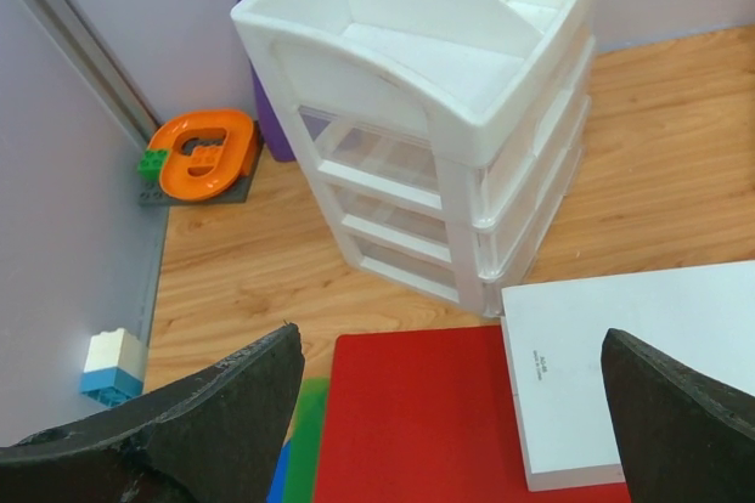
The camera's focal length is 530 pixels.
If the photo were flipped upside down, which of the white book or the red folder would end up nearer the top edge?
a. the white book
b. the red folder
b
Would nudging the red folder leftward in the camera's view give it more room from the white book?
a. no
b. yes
b
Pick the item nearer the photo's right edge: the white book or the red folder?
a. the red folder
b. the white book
b
